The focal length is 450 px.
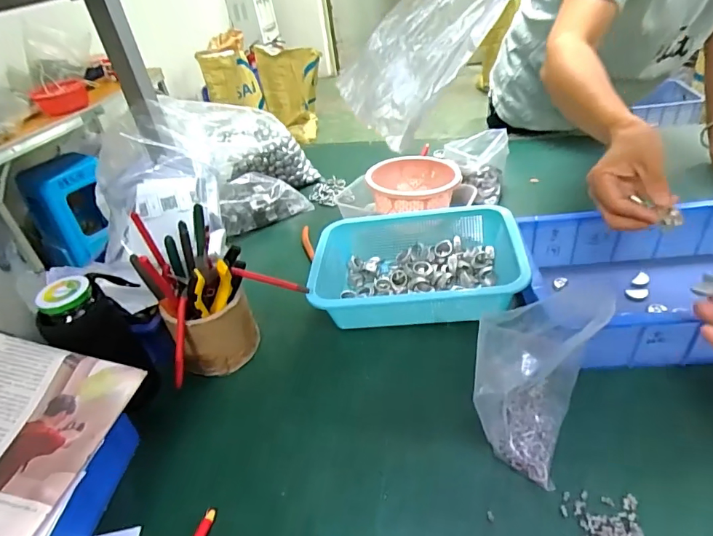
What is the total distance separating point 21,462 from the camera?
383 millimetres

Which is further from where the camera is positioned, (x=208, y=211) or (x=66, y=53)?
(x=66, y=53)

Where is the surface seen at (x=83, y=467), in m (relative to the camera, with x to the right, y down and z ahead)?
(-0.227, 0.166, 0.373)

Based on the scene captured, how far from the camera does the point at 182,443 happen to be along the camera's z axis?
0.48m

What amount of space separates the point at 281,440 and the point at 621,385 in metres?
0.36

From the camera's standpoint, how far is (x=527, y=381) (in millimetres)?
421

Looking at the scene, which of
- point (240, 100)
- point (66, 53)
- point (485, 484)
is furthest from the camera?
point (240, 100)

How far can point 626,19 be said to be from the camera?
745 millimetres

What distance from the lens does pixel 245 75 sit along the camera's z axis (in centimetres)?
248.7

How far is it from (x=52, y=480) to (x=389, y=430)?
1.019 ft

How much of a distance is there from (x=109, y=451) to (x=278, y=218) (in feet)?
1.63

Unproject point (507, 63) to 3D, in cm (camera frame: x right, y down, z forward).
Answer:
(31.7, -42.9, 94.3)

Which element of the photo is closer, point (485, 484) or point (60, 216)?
point (485, 484)

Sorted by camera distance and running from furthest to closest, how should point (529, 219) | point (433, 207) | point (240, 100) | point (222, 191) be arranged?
1. point (240, 100)
2. point (222, 191)
3. point (433, 207)
4. point (529, 219)

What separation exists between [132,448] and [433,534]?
1.063 feet

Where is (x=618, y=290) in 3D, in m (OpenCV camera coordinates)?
(0.341, 0.029, 0.585)

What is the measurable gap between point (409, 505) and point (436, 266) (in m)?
0.32

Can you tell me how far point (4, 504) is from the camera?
0.36 m

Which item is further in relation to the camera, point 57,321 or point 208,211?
point 208,211

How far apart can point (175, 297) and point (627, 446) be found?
0.47 meters

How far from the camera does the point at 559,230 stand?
1.987 feet

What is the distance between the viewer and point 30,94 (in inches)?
62.04

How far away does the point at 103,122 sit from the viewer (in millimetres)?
1796
